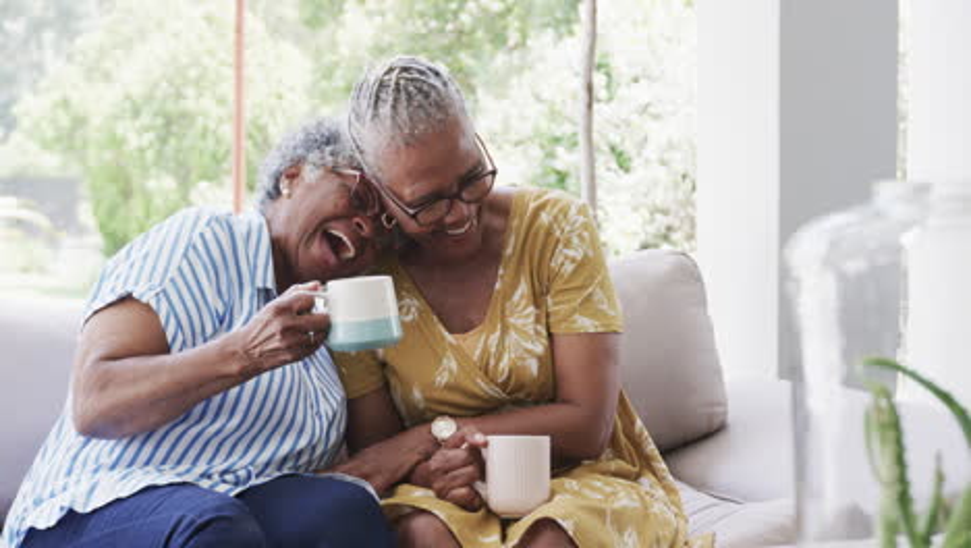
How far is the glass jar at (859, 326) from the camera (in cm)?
92.8
